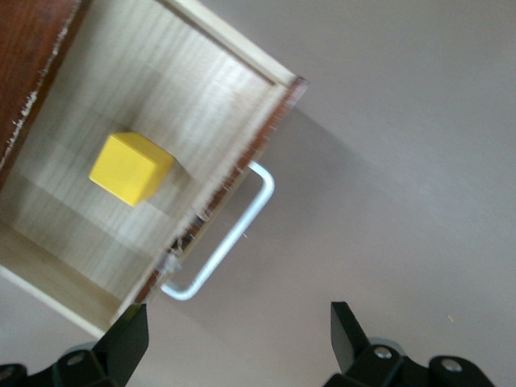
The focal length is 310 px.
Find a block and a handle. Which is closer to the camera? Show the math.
Block: pixel (129, 169), depth ≈ 27.7 cm
Handle: pixel (230, 238), depth ≈ 31.9 cm
Comparison: 27.7 < 31.9
Closer to the camera: block
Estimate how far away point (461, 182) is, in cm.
40.1
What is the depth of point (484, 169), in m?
0.394
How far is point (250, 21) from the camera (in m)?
0.396
